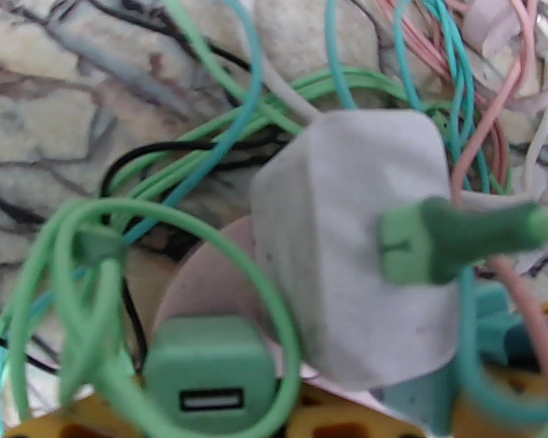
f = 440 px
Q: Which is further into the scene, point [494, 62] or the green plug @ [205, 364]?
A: point [494, 62]
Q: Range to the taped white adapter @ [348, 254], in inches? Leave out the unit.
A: 3.1
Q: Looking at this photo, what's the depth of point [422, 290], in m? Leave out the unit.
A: 0.080
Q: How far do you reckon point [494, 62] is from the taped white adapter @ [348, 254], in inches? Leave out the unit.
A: 7.3
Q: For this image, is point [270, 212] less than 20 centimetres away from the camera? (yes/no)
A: Yes.
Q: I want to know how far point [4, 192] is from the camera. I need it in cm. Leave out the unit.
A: 13.9
